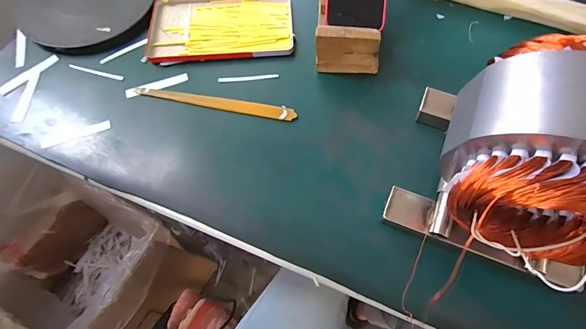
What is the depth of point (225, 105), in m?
0.42
